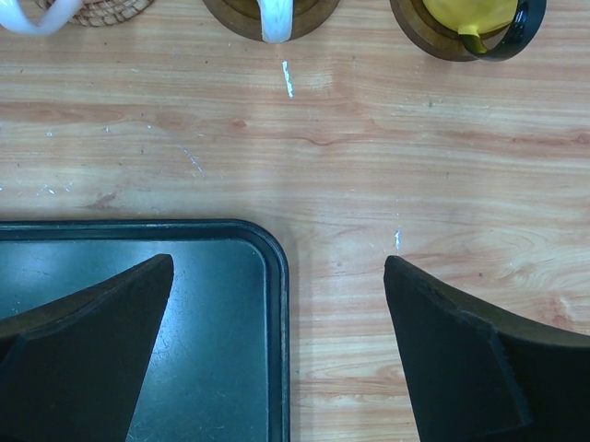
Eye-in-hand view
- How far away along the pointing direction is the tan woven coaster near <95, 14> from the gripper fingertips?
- 18 centimeters
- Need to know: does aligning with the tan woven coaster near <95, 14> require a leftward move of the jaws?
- yes
